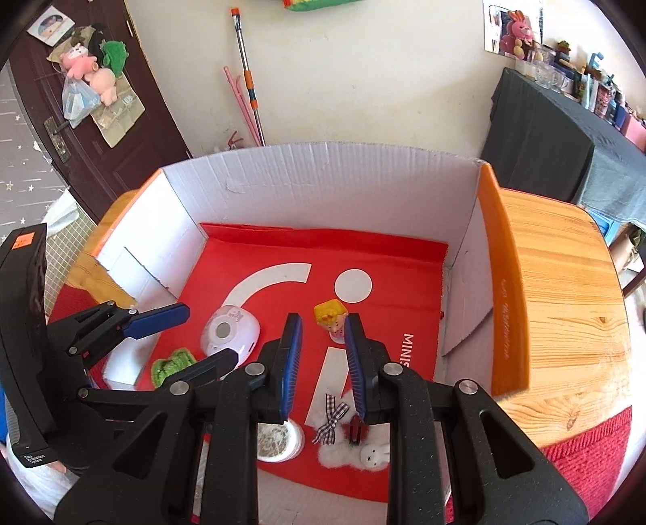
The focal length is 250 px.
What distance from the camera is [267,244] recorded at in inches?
9.92

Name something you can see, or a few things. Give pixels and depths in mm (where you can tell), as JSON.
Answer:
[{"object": "fluffy clip", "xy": [351, 448], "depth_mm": 121}, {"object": "blonde figurine", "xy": [333, 317], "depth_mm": 156}, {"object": "mop handle", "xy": [248, 81], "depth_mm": 905}, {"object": "wooden table", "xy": [565, 283]}]

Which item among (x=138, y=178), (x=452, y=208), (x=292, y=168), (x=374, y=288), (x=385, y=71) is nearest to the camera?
(x=452, y=208)

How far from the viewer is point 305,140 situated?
1218 millimetres

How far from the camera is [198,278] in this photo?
0.819ft

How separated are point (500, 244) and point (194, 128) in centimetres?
169.7

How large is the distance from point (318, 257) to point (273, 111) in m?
1.17

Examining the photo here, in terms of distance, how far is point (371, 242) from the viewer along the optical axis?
211 millimetres

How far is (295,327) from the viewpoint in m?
0.10

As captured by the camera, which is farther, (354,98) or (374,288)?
(354,98)

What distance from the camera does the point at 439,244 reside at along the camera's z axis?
0.611 ft

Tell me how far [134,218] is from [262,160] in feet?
0.42

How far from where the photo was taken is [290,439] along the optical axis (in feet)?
0.40

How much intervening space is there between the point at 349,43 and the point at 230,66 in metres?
0.59

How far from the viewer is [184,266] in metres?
0.25

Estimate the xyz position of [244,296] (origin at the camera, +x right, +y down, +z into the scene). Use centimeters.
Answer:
(-7.1, 3.6, 22.6)

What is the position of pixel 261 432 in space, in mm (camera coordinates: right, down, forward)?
(-36, 108, 125)

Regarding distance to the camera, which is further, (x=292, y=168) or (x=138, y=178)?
(x=138, y=178)
